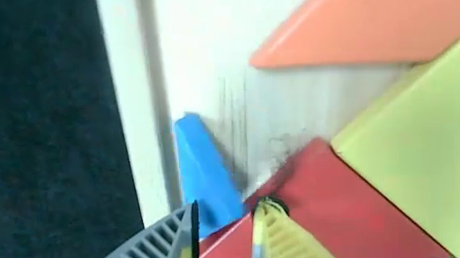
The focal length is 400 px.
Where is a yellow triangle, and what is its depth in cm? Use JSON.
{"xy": [425, 145], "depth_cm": 11.9}
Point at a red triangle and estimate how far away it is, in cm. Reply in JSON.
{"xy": [364, 231], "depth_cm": 13.5}
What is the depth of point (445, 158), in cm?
12.0
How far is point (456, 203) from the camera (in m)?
0.128
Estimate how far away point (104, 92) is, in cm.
12.0
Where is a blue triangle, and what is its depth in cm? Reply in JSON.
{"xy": [207, 183], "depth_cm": 12.0}
